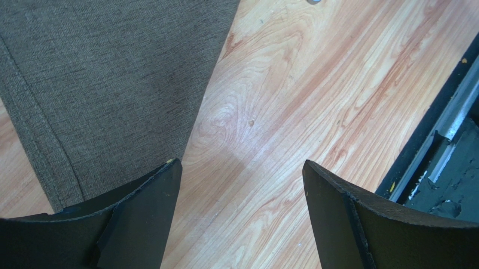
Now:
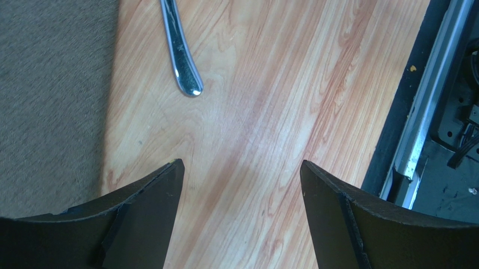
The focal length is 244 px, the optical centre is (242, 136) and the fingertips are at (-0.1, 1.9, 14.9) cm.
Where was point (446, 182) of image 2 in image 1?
[473, 155]
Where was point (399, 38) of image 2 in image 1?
[465, 29]
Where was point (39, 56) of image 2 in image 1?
out of view
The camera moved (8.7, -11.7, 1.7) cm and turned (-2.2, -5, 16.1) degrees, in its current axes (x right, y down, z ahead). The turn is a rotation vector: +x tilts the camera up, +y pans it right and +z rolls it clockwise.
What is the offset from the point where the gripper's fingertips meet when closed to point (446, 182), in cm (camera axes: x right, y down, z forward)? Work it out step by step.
Same point in image 1: (473, 155)
Lens distortion: small
With the camera's turn undone = (473, 155) rotated by (2.2, 5, -16.1) degrees = (512, 73)
Disparity in y = 73 − 182 = -109 px
Pixels from centre = 73 − 136 = -63 px
Depth = (focal length × move down − pixels from centre × move ahead) ÷ disparity = (244 × (-11.7) − (-63) × 1.7) ÷ (-109) = (-2854.8 − (-107.1)) ÷ (-109) = -2747.7 ÷ (-109) = 25.2 cm
Right of the camera ≈ 21.4 cm
Down from the camera ≈ 4.8 cm
Offset = (right, down, depth) − fingertips = (21.4, 4.8, 25.2) − (-0.1, 1.9, 14.9) = (21.5, 2.9, 10.3) cm
If I closed now, would that point be between the fingertips? no
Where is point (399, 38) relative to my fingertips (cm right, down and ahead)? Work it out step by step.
Same point in image 1: (465, 29)
Lens distortion: small
With the camera's turn undone = (465, 29) rotated by (2.2, 5, -16.1) degrees = (468, -60)
Disparity in y = -60 − 38 = -98 px
Pixels from centre = -60 − 136 = -196 px
Depth = (focal length × move down − pixels from centre × move ahead) ÷ disparity = (244 × (-11.7) − (-196) × 1.7) ÷ (-98) = (-2854.8 − (-333.2)) ÷ (-98) = -2521.6 ÷ (-98) = 25.7 cm
Right of the camera ≈ 16.8 cm
Down from the camera ≈ -10.5 cm
Offset = (right, down, depth) − fingertips = (16.8, -10.5, 25.7) − (-0.1, 1.9, 14.9) = (16.9, -12.4, 10.8) cm
If I closed now, would that point be between the fingertips? no
